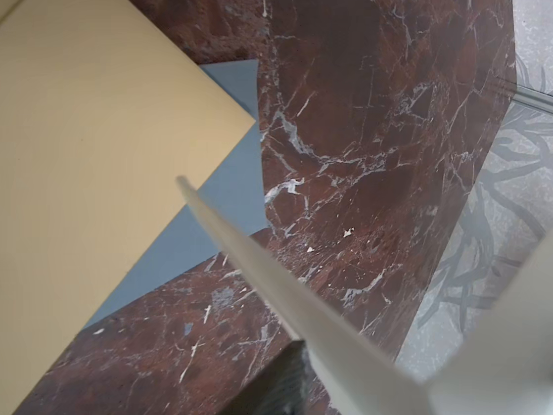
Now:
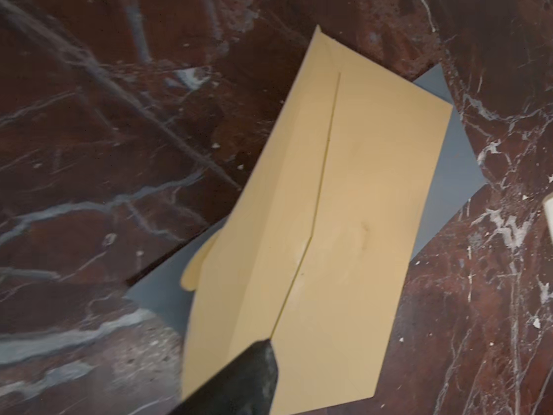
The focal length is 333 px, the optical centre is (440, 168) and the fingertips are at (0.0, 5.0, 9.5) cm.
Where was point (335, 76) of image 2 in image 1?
out of view
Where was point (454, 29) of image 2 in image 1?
[294, 29]
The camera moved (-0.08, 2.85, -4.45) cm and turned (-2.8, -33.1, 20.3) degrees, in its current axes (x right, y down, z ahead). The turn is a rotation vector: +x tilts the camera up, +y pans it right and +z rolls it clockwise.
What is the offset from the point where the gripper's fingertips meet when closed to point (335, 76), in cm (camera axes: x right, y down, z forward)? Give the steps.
In image 1: out of view, so can't triangulate
Depth by eye ~ 20.2 cm
Right of the camera ~ -6.4 cm
Down from the camera ~ -5.2 cm
Offset = (right, down, depth) - fingertips = (-6.4, -5.2, 20.2) - (0.0, 5.0, 9.5) = (-6.4, -10.2, 10.7) cm
If I closed now, would that point be between the fingertips? no
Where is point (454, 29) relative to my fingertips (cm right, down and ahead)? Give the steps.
In image 1: (294, 29)
Lens distortion: small, but non-square pixels can throw off triangulation
Depth by eye ~ 26.4 cm
Right of the camera ~ 1.1 cm
Down from the camera ~ -10.3 cm
Offset = (right, down, depth) - fingertips = (1.1, -10.3, 26.4) - (0.0, 5.0, 9.5) = (1.1, -15.3, 16.9) cm
If I closed now, would that point be between the fingertips? no
